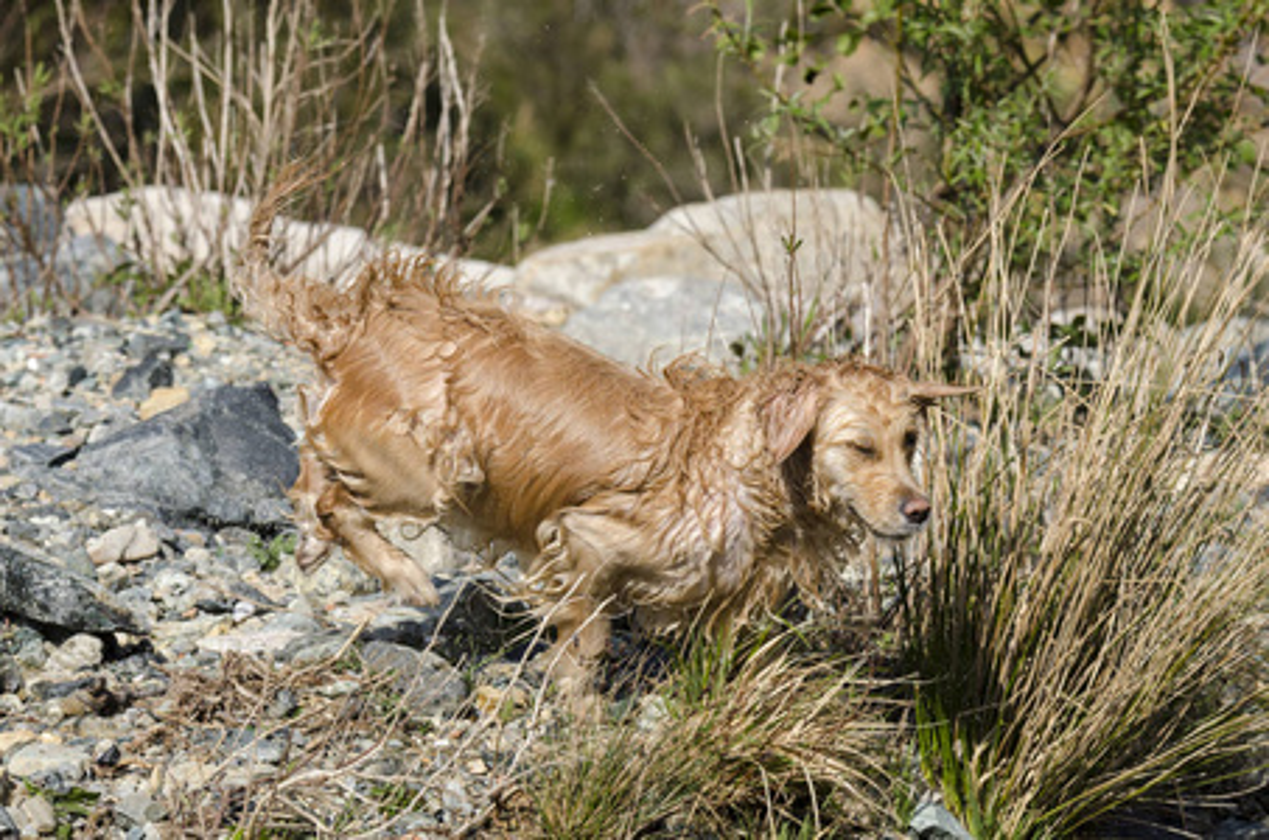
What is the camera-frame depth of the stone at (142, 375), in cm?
715.6
